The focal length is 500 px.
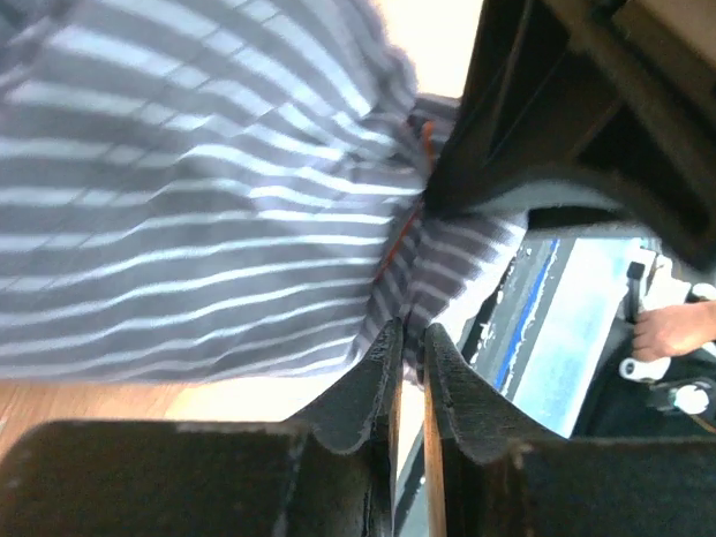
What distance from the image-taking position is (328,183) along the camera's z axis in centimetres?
13.7

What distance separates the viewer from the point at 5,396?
0.102 metres

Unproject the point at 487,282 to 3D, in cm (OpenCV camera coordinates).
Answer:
(3.9, 0.4, 14.8)

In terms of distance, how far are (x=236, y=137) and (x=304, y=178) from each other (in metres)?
0.021

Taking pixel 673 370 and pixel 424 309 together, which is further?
pixel 673 370

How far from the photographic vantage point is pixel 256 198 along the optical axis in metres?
0.124

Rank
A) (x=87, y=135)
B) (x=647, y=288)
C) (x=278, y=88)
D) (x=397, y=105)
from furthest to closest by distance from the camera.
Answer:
(x=647, y=288) > (x=397, y=105) > (x=278, y=88) > (x=87, y=135)

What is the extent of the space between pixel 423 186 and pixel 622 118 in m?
0.079

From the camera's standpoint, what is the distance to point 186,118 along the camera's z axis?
0.107 metres

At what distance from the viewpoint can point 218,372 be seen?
13.5 centimetres

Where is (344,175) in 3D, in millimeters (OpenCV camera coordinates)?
(-3, -26, 140)

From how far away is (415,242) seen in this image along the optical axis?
0.156 metres

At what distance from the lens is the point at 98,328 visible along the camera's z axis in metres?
0.108

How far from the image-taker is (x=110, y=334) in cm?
11.0

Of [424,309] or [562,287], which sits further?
[562,287]

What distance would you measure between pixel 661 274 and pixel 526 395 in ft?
2.163

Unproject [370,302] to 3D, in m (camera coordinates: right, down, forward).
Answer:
(0.004, 0.011, 0.159)

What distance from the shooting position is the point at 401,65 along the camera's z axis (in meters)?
0.137

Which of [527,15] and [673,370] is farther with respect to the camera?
[673,370]

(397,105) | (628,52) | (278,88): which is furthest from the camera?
(397,105)

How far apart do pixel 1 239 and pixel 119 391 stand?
4.4 cm

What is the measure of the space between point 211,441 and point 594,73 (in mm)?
100

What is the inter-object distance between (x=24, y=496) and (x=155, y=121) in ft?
0.276
